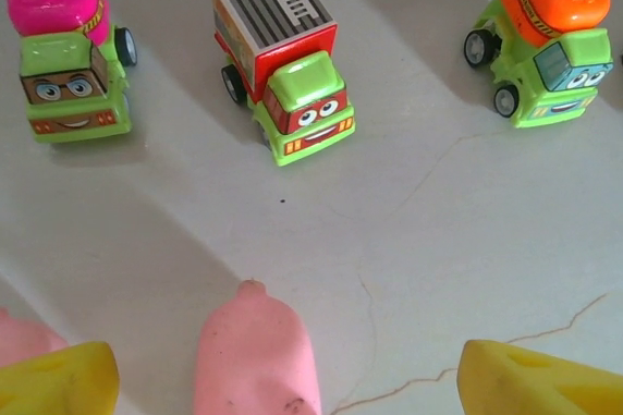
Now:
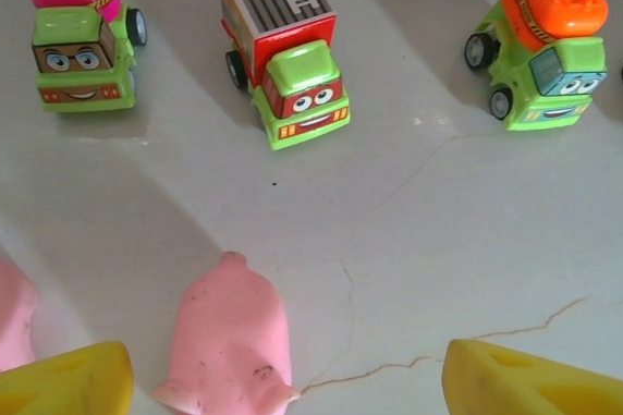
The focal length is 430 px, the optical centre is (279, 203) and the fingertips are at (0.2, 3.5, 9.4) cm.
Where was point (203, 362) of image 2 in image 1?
[232, 401]
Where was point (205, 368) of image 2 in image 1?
[234, 408]
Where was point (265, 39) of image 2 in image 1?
[266, 55]
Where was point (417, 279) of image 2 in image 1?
[436, 288]
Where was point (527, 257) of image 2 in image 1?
[545, 256]
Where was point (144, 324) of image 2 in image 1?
[161, 360]
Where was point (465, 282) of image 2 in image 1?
[485, 287]
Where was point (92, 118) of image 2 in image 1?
[87, 146]
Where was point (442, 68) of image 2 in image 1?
[443, 67]
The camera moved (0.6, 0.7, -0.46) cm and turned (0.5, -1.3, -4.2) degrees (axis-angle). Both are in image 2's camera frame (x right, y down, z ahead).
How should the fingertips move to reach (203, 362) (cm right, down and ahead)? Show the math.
Match in image 1: (232, 401)
Lens distortion: small
Without the rotation = (232, 401) rotated by (-0.5, 1.3, 4.2) degrees = (227, 401)
Shift in y = 401 - 362 = 39 px
Pixels from centre = 401 - 203 = 198 px
Depth = (focal length · move down - pixels from centre · move ahead) / shift = (430 · 0.7 - 198 · (-0.46)) / 39 = (301 - (-91.08)) / 39 = 392.08 / 39 = 10.1 cm
Right of the camera = (x - centre x) · depth / focal length = (203 - 279) · 10.1 / 430 = -1.8 cm
Down from the camera = (y - centre y) · depth / focal length = (362 - 203) · 10.1 / 430 = 3.7 cm
Offset = (right, down, depth) - fingertips = (-1.8, 3.7, 10.1) - (0.2, 3.5, 9.4) = (-2.0, 0.2, 0.7) cm
Is that point where the fingertips would close? maybe
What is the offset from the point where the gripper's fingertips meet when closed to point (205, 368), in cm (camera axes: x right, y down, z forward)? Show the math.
Match in image 1: (234, 408)
Lens distortion: small
Without the rotation = (234, 408) rotated by (-0.5, 1.3, 4.2) degrees = (229, 409)
Shift in y = 409 - 368 = 41 px
Pixels from centre = 409 - 203 = 206 px
Depth = (focal length · move down - pixels from centre · move ahead) / shift = (430 · 0.7 - 206 · (-0.46)) / 41 = (301 - (-94.76)) / 41 = 395.76 / 41 = 9.7 cm
Right of the camera = (x - centre x) · depth / focal length = (205 - 279) · 9.7 / 430 = -1.7 cm
Down from the camera = (y - centre y) · depth / focal length = (368 - 203) · 9.7 / 430 = 3.7 cm
Offset = (right, down, depth) - fingertips = (-1.7, 3.7, 9.7) - (0.2, 3.5, 9.4) = (-1.9, 0.2, 0.3) cm
Is that point where the fingertips would close? yes
